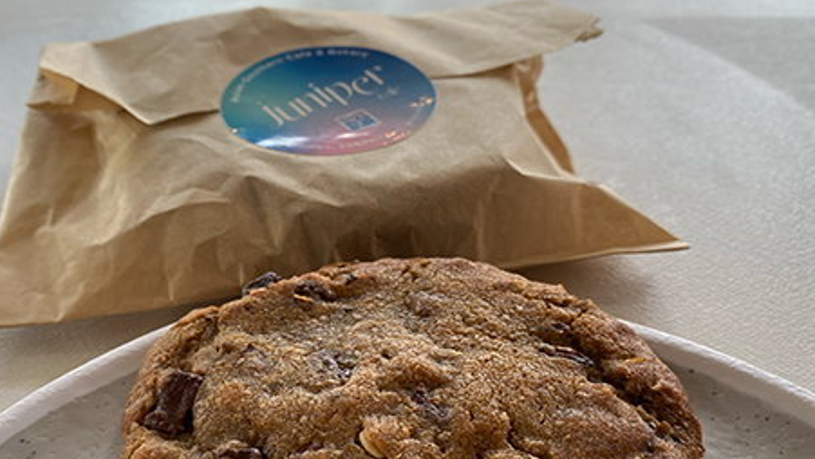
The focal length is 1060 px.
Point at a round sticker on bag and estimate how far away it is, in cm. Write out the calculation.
Pixel: (327, 102)
Endpoints: (221, 105), (434, 96)
Size in the image = √((434 - 221)² + (105 - 96)²) = 213 px
Physical size ≈ 5.6 cm
Depth = focal length · physical size / size in the image = 1060 · 5.6 / 213 = 27.9 cm
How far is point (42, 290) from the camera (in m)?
0.256
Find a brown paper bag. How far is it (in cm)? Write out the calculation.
Pixel: (270, 208)
Endpoints: (9, 197), (557, 138)
Size in the image = √((557 - 9)² + (197 - 138)²) = 551 px
Physical size ≈ 13.5 cm
Depth = focal length · physical size / size in the image = 1060 · 13.5 / 551 = 26.0 cm
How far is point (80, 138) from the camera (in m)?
0.285
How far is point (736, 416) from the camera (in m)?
0.211
